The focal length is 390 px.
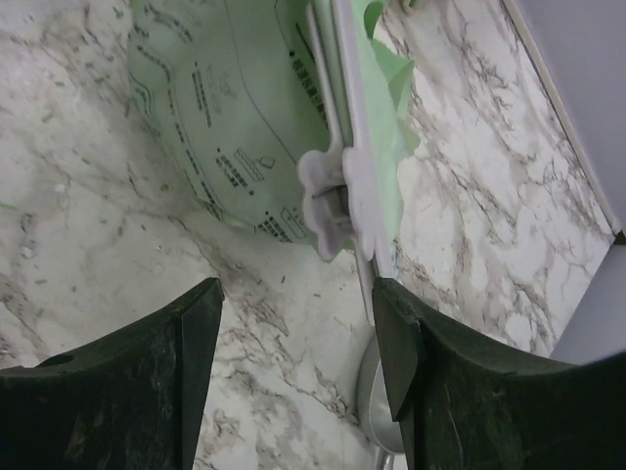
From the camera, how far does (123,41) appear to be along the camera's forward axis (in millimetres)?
279

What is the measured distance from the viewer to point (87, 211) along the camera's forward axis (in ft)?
0.861

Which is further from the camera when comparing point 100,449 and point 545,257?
point 545,257

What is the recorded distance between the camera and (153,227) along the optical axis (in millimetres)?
282

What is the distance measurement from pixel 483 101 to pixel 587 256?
0.953 feet

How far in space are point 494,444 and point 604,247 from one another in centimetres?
67.6

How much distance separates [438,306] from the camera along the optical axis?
16.27 inches

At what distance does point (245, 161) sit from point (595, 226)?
0.595 meters

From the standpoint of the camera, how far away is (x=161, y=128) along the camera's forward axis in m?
0.222

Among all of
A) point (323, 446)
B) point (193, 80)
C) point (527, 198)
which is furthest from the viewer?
point (527, 198)

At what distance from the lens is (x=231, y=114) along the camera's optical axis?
0.617ft

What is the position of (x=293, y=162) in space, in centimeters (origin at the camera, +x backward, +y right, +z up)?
(-20.3, -1.1, 3.9)

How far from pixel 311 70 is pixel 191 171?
0.095m

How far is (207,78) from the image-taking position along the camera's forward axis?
189 millimetres

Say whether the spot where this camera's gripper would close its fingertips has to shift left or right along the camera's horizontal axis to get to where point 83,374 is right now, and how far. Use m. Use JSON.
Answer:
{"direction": "left", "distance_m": 0.029}

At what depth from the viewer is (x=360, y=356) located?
362mm

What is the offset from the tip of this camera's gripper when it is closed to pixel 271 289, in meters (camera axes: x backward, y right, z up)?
(-0.174, -0.030, -0.026)

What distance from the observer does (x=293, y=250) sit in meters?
0.335

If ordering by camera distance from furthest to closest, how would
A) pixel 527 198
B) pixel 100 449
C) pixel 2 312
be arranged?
pixel 527 198, pixel 2 312, pixel 100 449

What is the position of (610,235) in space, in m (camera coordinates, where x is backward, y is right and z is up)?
(-0.600, 0.467, 0.002)

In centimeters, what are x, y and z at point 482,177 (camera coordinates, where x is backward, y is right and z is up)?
(-46.0, 20.2, 7.1)

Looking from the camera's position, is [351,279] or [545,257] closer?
[351,279]

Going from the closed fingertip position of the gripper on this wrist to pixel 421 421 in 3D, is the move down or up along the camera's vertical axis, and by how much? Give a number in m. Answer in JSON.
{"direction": "down", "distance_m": 0.024}

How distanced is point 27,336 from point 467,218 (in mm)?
419

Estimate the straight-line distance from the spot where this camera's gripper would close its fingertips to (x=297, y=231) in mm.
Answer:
84

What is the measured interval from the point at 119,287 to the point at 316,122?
186 mm

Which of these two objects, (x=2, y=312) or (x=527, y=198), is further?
(x=527, y=198)
